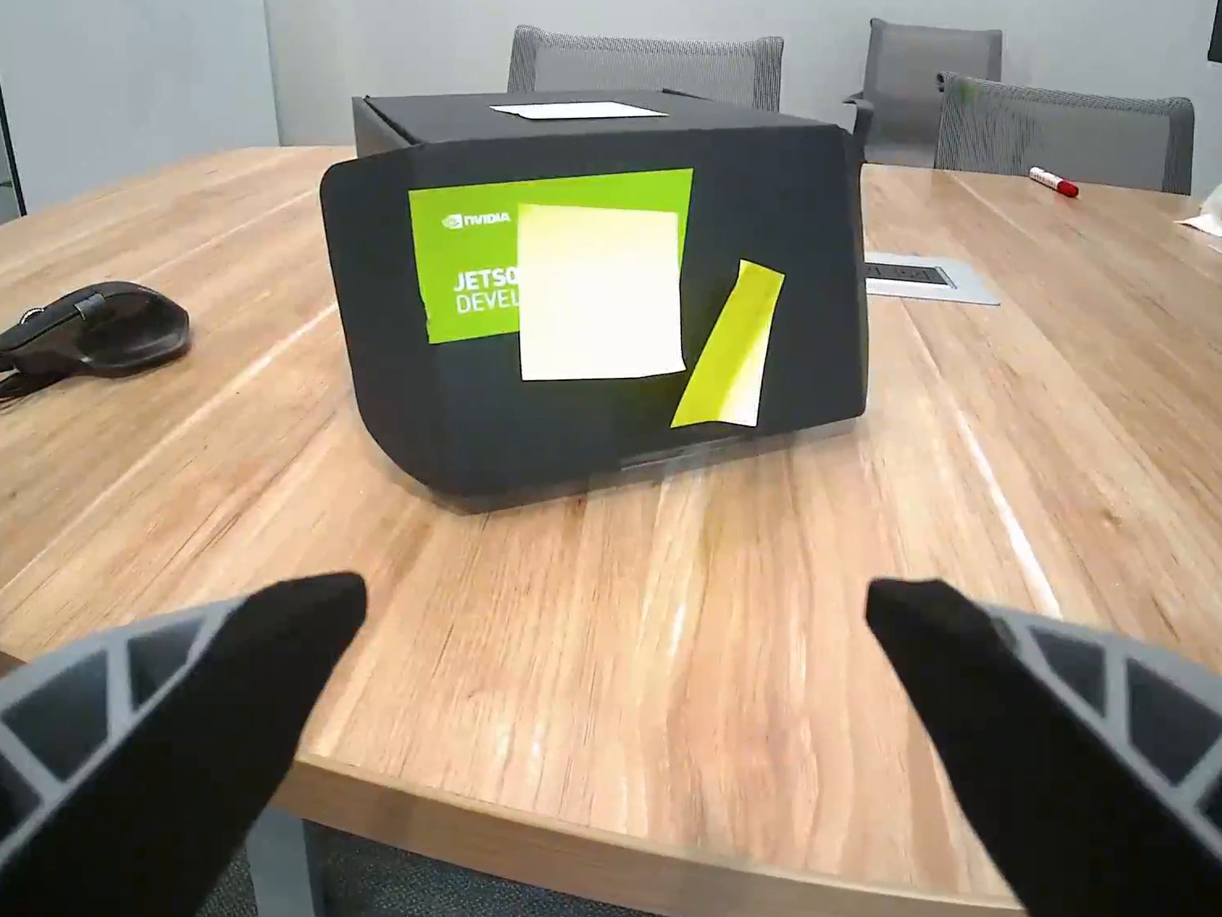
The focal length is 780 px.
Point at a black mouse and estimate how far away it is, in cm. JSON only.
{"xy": [110, 329], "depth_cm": 46.7}
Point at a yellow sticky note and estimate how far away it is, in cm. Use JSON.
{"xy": [598, 274], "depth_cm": 34.7}
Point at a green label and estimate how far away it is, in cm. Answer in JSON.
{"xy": [462, 224], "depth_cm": 32.5}
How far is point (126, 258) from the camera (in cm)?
67.4
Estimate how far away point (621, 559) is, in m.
0.328
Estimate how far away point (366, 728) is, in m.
0.247
